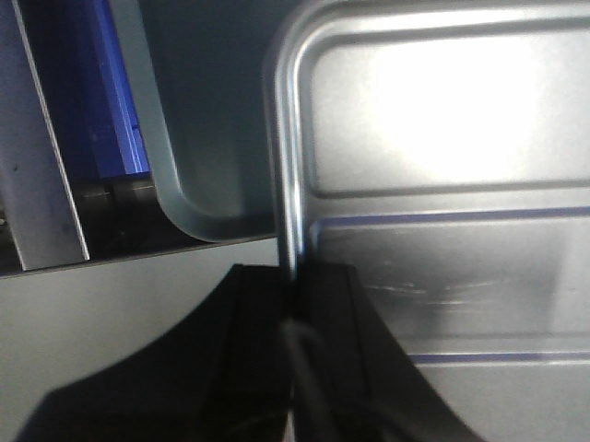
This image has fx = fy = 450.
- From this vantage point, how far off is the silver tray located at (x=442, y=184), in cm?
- 11.0 cm
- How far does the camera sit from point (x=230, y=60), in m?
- 0.227 m
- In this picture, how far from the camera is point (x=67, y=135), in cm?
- 24.1 cm
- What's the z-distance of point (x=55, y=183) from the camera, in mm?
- 238 mm
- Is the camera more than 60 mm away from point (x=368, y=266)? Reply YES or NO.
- YES
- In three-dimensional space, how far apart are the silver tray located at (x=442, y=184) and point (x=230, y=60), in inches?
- 5.9 in
